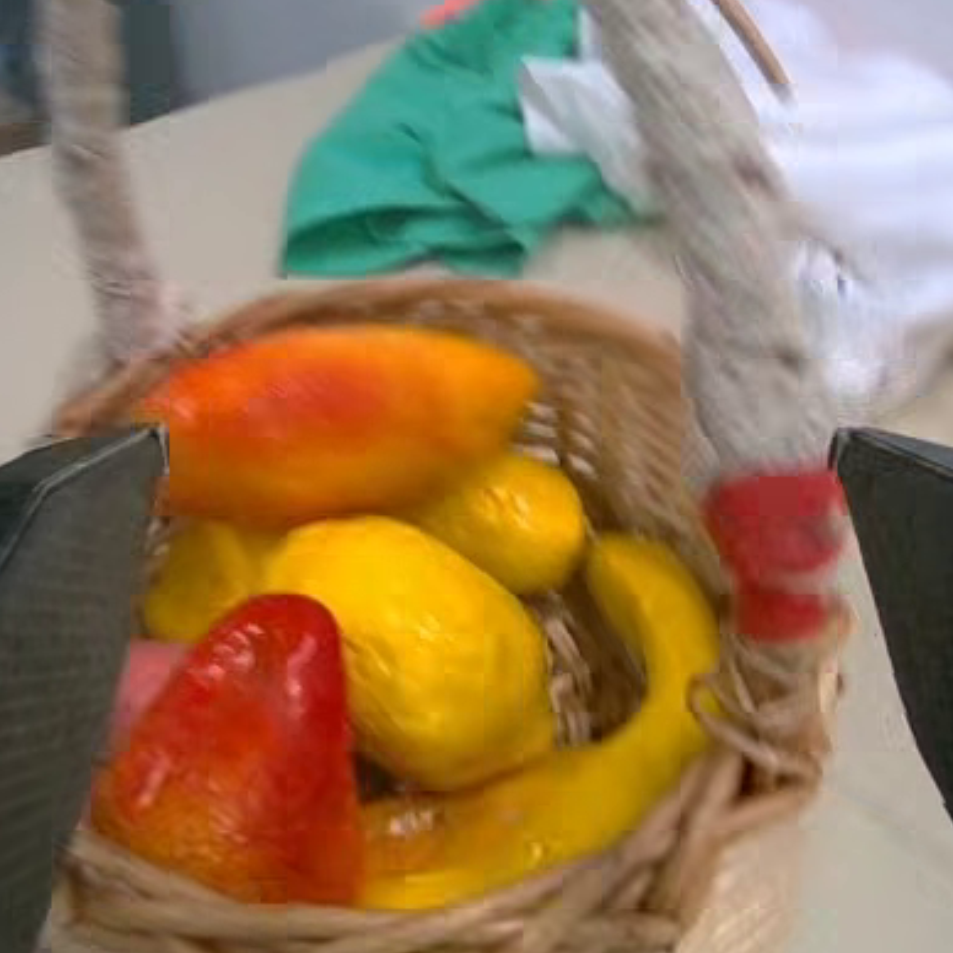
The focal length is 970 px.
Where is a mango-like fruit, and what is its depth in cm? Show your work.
Location: (305, 423)
Opposite edges: (324, 327), (354, 512)
Apparent span = sqrt((354 - 324)**2 + (512 - 327)**2) = 187 px
Physical span ~ 4.7 cm
Distance = focal length * physical span / apparent span = 970 * 4.7 / 187 = 24.4 cm
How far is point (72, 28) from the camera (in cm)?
20.3
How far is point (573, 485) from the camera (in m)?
0.312
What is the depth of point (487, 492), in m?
0.275
